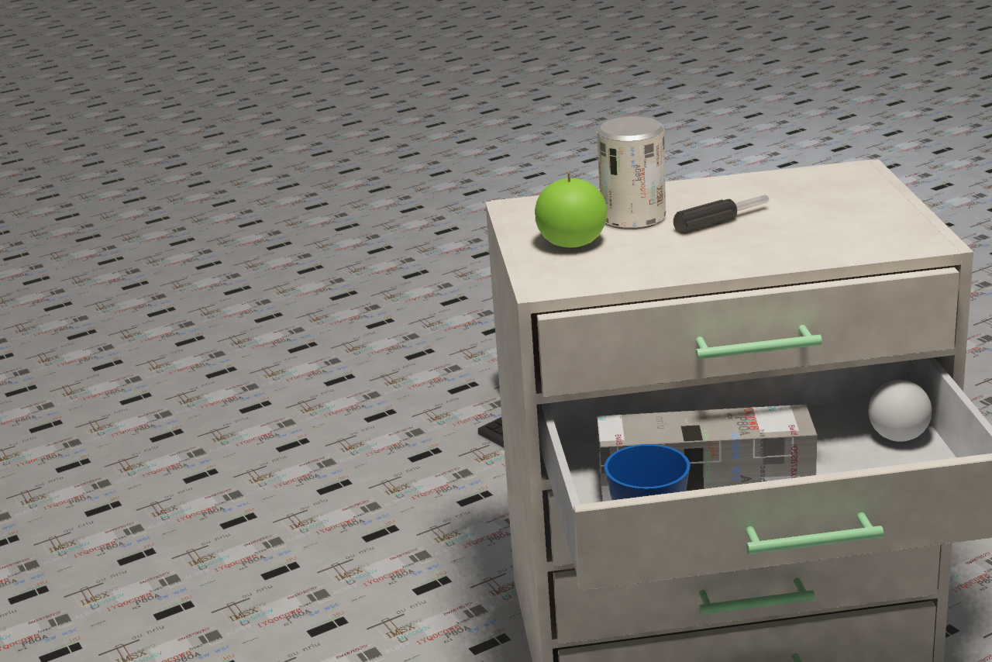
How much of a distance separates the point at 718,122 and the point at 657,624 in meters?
2.126

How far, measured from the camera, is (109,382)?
268.5cm

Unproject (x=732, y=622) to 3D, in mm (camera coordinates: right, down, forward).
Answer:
(273, 336, 1788)

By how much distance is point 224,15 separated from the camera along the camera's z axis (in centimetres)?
494.7

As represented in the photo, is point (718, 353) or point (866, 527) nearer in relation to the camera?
point (866, 527)

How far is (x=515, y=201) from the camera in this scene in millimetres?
1834

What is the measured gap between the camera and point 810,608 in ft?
5.832

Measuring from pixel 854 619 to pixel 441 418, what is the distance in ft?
2.895

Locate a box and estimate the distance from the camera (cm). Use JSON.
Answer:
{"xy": [720, 443], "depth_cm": 158.5}

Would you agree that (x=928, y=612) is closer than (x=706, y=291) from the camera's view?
No

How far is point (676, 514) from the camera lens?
4.798ft

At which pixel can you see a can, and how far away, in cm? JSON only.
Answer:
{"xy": [632, 171], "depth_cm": 169.9}

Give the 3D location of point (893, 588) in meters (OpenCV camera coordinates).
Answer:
(0.456, 0.296, 1.780)

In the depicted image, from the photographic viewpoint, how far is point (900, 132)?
3.545 metres

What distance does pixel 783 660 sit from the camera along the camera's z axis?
71.08 inches

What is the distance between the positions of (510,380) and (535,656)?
347mm

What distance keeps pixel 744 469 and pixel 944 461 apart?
0.686 ft

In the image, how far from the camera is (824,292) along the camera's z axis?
5.259 feet

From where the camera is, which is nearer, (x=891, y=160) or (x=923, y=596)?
(x=923, y=596)
